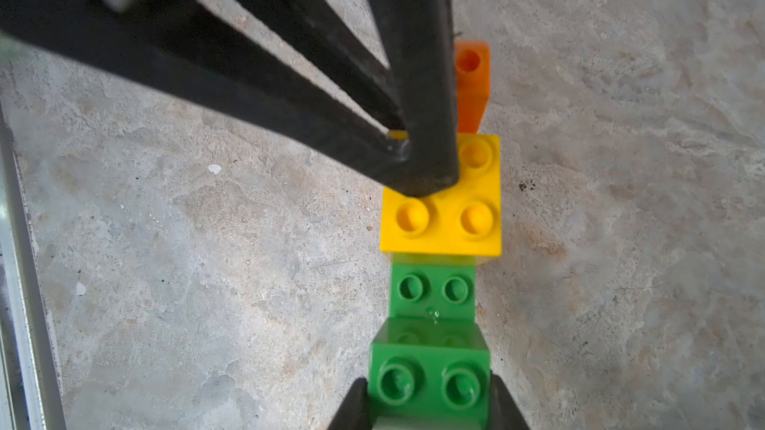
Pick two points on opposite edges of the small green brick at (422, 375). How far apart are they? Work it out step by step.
True span ≈ 3.1 cm
Edge pixels: (369, 372), (489, 380)
Span in the image = √((489 - 369)² + (380 - 372)²) = 120 px
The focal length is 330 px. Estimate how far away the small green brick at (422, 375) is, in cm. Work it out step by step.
Distance = focal length × true span / span in the image = 330 × 3.1 / 120 = 8.5 cm
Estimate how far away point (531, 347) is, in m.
0.211
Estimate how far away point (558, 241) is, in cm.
22.6
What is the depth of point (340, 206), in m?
0.232
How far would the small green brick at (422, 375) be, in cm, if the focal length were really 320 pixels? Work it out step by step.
Distance = focal length × true span / span in the image = 320 × 3.1 / 120 = 8.3 cm
